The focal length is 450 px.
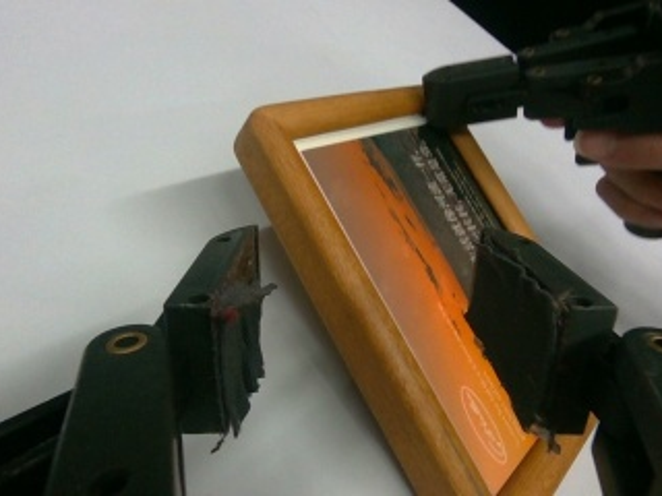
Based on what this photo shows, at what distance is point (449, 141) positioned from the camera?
220 millimetres

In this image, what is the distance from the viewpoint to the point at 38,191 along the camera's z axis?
0.177m

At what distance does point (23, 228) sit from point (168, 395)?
0.144m

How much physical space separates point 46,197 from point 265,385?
0.376 feet

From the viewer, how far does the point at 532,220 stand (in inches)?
11.99

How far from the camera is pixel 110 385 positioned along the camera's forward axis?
0.060 meters

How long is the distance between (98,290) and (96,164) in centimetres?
6.5

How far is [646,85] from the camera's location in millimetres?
166

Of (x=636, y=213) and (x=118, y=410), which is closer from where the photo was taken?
(x=118, y=410)

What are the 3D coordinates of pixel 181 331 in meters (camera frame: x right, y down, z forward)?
(-0.025, 0.014, 0.074)

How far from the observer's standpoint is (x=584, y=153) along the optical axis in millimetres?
193

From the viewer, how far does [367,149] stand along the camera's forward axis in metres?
0.187

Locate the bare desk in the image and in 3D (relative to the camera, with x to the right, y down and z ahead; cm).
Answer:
(44,125), at (-12.8, -5.5, 19.9)

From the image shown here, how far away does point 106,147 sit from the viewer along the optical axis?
0.204 m

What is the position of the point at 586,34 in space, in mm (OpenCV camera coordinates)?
(116, -97, 204)

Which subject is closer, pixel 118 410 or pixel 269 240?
pixel 118 410

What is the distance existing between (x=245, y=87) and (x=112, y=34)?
0.080 meters

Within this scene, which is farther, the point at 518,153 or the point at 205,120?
the point at 518,153
